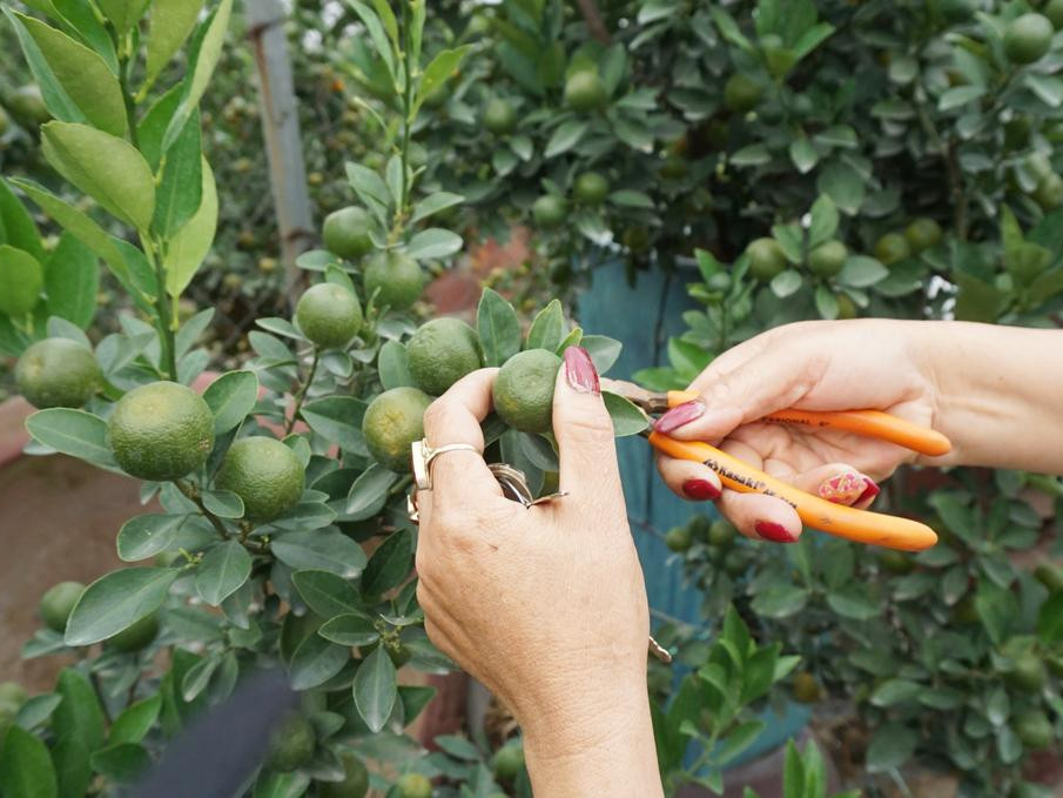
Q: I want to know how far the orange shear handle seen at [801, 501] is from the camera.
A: 44.8 cm
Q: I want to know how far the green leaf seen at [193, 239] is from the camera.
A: 41.0 cm
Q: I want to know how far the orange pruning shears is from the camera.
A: 45.1 cm
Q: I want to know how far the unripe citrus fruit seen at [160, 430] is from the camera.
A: 34.2 cm
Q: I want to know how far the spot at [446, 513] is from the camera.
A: 34.8 cm
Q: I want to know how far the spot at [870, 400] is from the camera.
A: 52.0 cm
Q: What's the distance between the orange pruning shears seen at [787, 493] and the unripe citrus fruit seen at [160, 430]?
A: 27.2 cm
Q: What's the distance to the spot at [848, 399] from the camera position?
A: 51.2 cm
